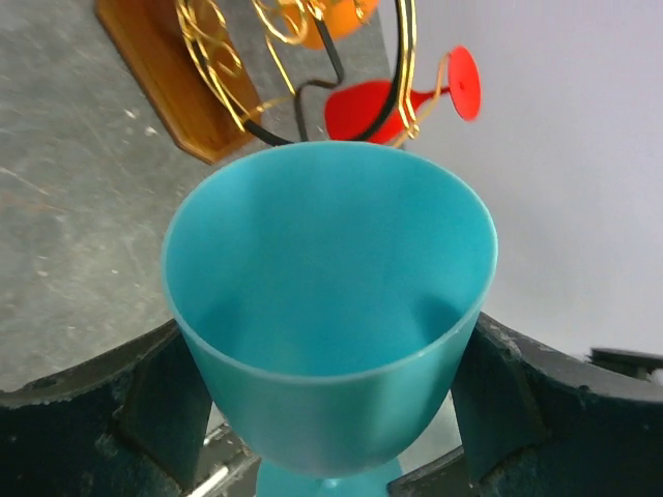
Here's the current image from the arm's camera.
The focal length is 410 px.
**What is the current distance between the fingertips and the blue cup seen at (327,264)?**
approx 0.5 inches

